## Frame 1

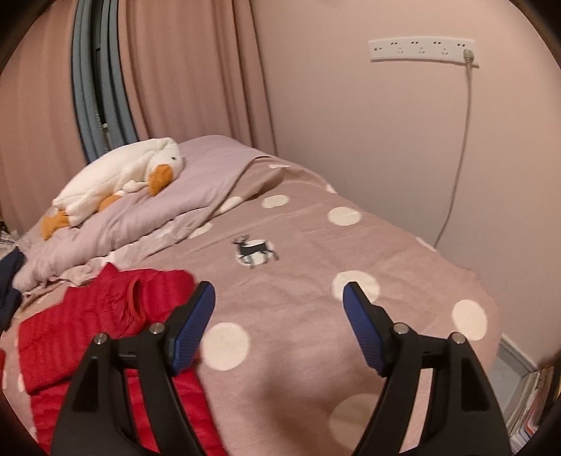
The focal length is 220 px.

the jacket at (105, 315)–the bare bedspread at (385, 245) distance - 18.3 in
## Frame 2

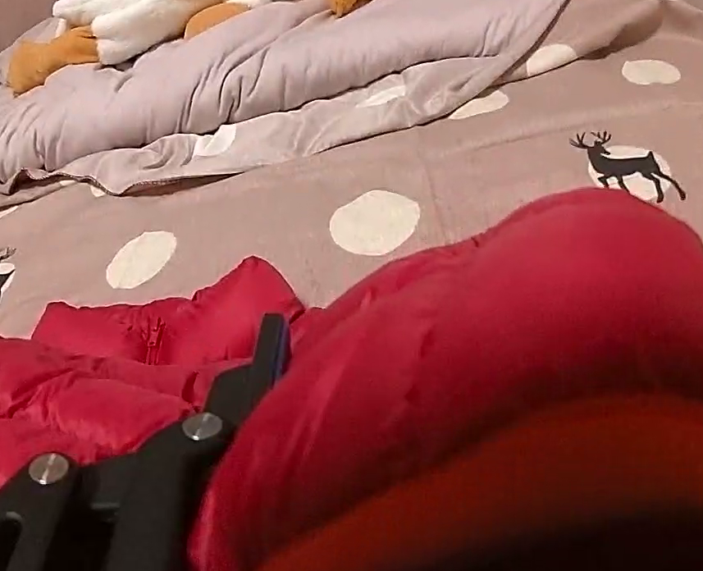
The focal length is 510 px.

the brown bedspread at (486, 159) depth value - 15.2 in
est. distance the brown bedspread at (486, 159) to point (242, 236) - 8.0 in
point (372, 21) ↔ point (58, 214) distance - 16.8 in
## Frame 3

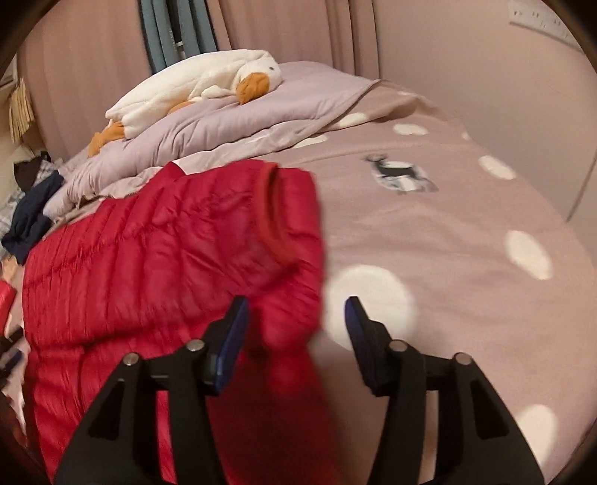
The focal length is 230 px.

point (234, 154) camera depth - 14.2 in
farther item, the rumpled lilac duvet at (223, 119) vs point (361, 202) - The rumpled lilac duvet at (223, 119)
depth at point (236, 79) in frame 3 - 20.3 in
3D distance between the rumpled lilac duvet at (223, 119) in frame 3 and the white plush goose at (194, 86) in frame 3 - 9.5 in
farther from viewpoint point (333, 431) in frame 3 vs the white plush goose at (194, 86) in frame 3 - The white plush goose at (194, 86) in frame 3
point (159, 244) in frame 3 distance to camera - 5.7 in
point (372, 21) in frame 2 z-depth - 21.0 in
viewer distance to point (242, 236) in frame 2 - 15.3 in
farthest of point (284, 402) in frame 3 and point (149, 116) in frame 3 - Point (149, 116) in frame 3
